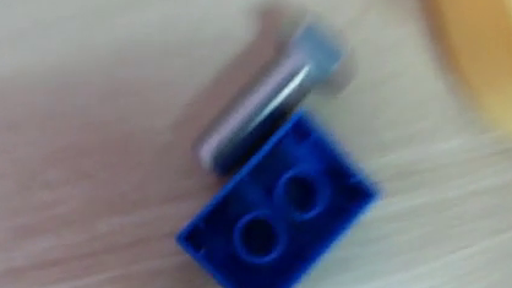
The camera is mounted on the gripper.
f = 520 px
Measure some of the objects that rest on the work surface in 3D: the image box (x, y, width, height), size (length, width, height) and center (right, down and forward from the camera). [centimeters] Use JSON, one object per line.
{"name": "metal bolt", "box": [195, 15, 154, 160], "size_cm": [5.6, 2.9, 2.3], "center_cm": [0.2, -1.7, 14.8]}

